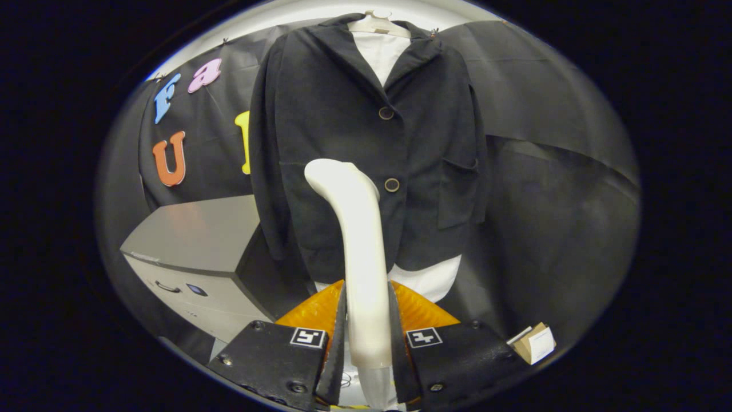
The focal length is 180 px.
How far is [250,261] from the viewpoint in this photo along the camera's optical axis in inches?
8.99

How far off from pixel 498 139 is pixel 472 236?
0.47 metres

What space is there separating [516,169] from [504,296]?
1.976 ft

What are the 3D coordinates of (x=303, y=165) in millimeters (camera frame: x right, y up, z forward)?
(-91, 68, 231)

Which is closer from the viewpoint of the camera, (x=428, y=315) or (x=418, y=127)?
(x=428, y=315)

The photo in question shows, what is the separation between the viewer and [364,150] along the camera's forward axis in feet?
0.81

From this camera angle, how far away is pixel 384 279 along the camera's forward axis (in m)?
0.12

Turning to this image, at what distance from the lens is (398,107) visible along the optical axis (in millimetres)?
238

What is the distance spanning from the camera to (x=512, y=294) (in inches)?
19.55

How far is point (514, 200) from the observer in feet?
1.52

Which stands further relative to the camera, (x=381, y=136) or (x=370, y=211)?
(x=381, y=136)

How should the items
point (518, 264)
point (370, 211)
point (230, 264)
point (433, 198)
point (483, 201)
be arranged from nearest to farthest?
point (370, 211) < point (230, 264) < point (433, 198) < point (483, 201) < point (518, 264)

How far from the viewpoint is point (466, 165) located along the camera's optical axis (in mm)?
290

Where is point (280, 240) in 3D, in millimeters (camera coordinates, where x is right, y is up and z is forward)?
(-164, -65, 301)

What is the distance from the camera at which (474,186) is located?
0.32 metres

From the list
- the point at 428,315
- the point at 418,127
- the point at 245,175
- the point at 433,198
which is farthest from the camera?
the point at 245,175

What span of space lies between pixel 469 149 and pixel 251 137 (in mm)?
376

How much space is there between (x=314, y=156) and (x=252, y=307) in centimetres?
31.1

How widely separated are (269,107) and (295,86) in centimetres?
6.5

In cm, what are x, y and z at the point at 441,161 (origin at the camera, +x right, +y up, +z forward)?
(11.6, 8.9, 27.9)

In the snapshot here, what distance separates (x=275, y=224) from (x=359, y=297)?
24.4 cm

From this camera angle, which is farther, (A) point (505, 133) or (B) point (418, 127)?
(A) point (505, 133)

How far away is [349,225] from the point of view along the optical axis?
0.440ft
